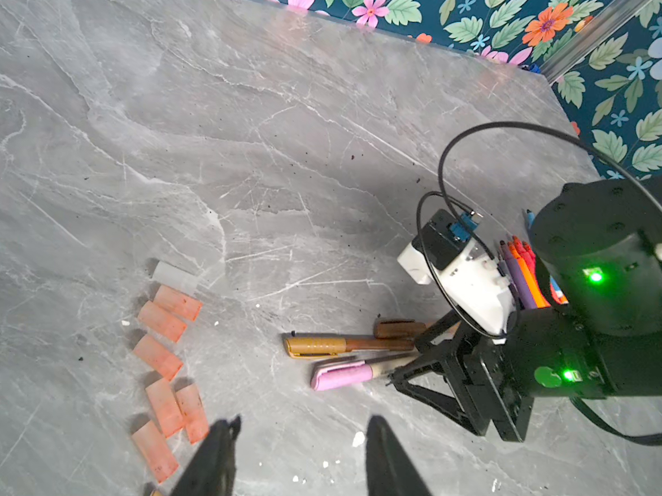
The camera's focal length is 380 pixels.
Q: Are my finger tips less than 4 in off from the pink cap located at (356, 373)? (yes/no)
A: No
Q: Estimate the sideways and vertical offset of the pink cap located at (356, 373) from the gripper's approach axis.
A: Right 2.0 in, down 6.9 in
